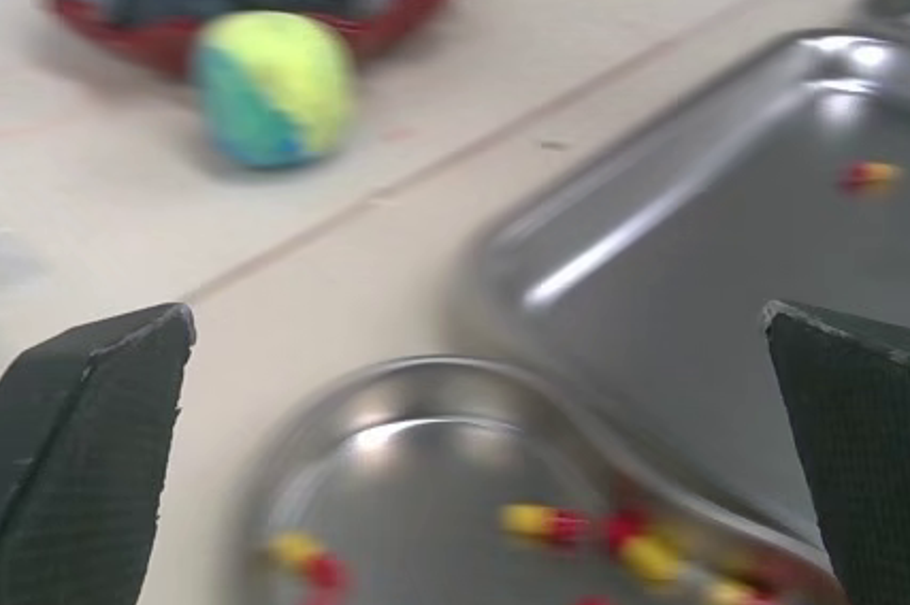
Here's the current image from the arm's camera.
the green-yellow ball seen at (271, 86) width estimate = 65 millimeters
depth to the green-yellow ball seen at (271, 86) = 345 millimeters
